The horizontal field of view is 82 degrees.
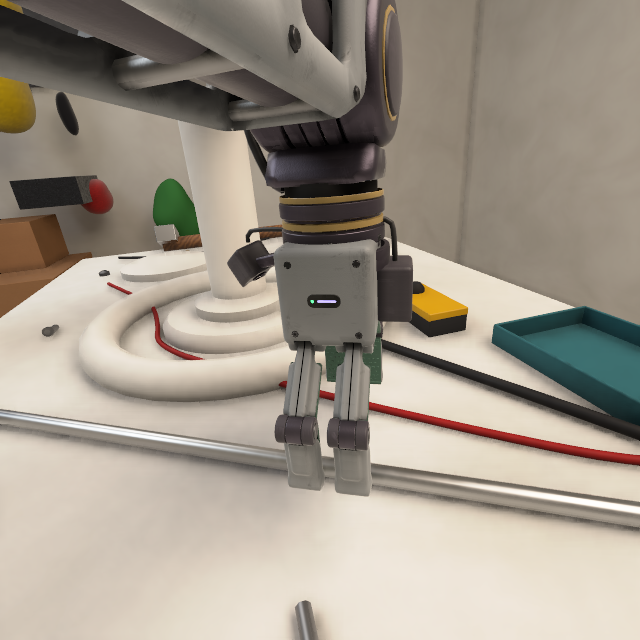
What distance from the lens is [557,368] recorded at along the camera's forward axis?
0.393 metres

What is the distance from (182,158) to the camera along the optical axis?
2518mm

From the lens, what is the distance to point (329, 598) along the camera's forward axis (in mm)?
217

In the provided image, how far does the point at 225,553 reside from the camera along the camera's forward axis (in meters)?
0.248

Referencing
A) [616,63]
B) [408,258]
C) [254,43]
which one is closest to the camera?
[254,43]

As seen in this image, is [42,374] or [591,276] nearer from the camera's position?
[42,374]

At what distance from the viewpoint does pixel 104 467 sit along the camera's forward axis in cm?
32.9

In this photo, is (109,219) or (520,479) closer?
(520,479)

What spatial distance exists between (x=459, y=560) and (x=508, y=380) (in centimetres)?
23.0

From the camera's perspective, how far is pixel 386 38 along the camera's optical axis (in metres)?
0.165

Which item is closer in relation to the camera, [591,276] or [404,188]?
[591,276]

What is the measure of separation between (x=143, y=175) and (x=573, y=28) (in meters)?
2.740

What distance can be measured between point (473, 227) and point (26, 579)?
3431 mm

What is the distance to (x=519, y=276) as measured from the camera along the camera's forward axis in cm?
276.3

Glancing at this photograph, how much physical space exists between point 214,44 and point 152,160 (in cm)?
283.2

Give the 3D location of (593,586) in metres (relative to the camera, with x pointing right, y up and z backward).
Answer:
(0.159, -0.155, -0.213)

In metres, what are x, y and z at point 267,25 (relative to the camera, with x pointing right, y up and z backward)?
(-0.012, 0.066, -0.083)

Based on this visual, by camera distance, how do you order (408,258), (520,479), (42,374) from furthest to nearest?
(42,374)
(520,479)
(408,258)

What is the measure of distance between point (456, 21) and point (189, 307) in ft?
10.546

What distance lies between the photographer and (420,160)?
2.983 metres

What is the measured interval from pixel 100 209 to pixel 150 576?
2.414 m

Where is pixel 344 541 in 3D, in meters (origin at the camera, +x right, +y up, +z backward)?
(0.017, -0.150, -0.249)

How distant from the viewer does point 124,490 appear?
303mm
